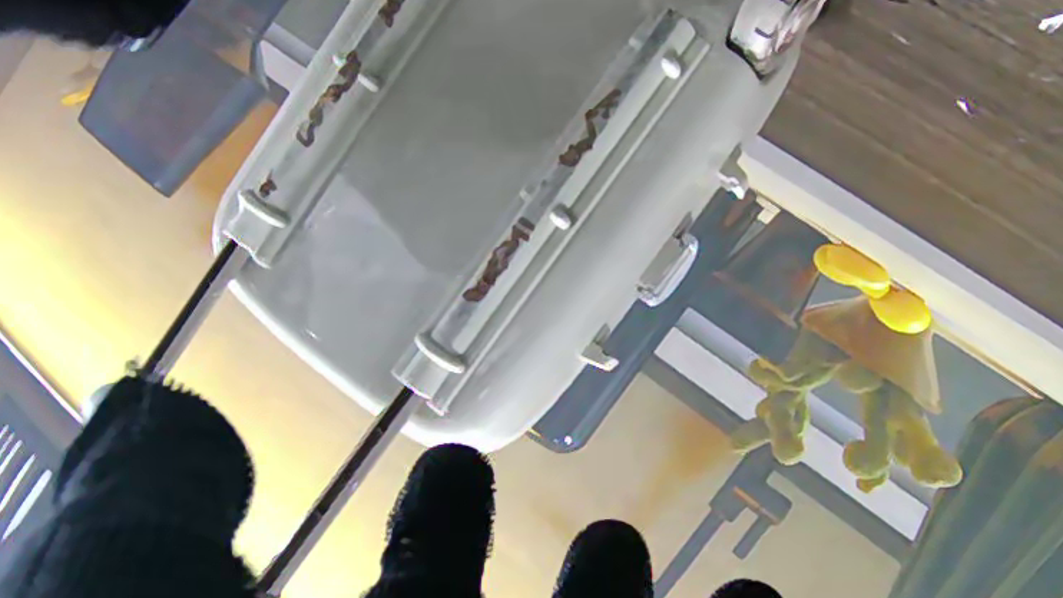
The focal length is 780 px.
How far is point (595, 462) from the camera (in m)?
0.614
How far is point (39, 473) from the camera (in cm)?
73.0
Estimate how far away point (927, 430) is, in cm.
56.9
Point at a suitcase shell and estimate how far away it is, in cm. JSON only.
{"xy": [520, 116], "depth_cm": 35.2}
